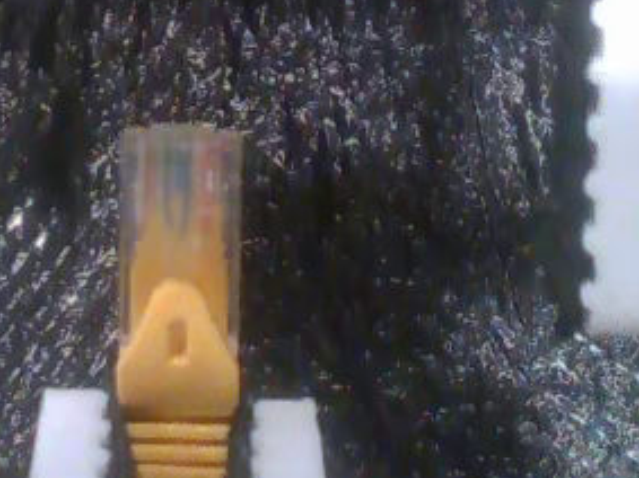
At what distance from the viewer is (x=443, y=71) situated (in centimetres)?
39.8

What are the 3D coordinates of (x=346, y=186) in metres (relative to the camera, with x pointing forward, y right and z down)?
(0.396, 0.008, -0.015)

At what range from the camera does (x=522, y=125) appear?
0.394 metres

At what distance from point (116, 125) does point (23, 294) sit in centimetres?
5.6

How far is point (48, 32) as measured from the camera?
40.7 centimetres

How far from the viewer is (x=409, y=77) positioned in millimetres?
399

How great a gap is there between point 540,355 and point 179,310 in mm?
267

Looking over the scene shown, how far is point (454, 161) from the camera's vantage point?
0.395 meters

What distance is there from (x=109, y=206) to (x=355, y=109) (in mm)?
77

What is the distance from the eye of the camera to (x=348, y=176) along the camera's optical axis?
1.301 feet

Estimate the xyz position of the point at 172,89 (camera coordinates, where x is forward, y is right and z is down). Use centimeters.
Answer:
(40.2, -4.3, -4.4)

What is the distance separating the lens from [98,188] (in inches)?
15.75

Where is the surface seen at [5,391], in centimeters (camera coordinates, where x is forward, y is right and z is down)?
(39.3, -9.0, 4.4)

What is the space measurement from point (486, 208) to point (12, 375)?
5.63 inches

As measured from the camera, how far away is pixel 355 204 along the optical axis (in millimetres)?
395

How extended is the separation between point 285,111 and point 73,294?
81 mm

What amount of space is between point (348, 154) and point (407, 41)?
0.037 metres

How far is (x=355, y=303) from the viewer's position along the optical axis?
39.1 centimetres
